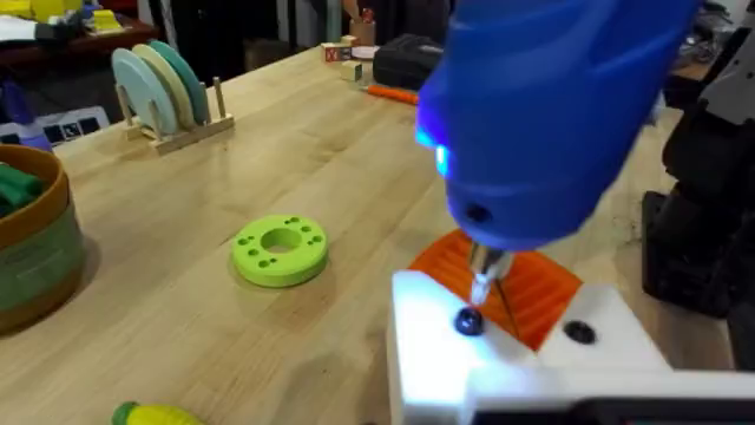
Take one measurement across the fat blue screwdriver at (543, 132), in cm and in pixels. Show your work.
Physical size ≈ 5.4 cm
Edge pixels: (429, 78), (618, 168)
Apparent size = sqrt((618 - 429)^2 + (168 - 78)^2) = 209 px
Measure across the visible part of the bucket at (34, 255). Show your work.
Physical size ≈ 13.9 cm
Edge pixels: (43, 151), (43, 316)
Apparent size = 316 - 151 = 165 px
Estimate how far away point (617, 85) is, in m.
0.095
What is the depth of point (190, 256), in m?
0.411
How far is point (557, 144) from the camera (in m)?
0.103
